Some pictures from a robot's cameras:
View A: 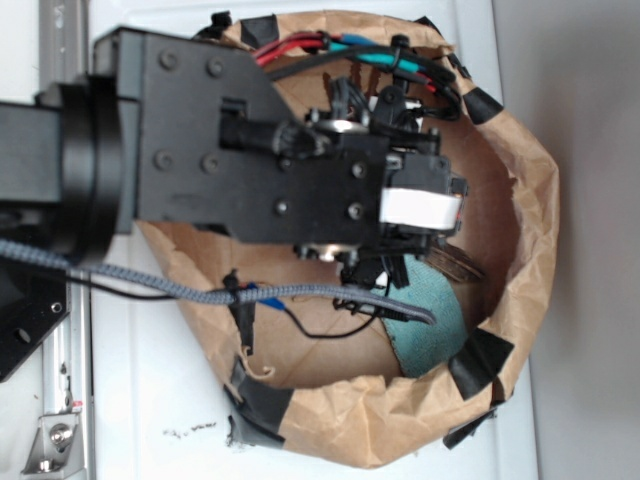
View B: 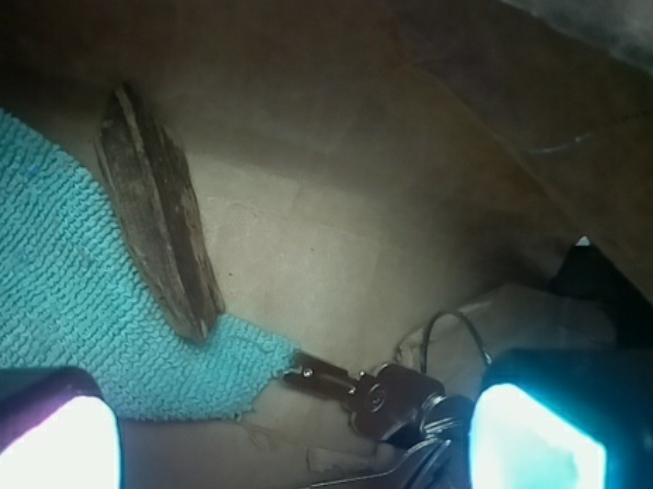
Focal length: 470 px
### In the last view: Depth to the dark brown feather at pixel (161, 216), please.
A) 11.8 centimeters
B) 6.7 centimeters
A)

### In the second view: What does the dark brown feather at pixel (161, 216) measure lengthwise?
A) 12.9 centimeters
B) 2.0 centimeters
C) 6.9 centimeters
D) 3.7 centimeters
C)

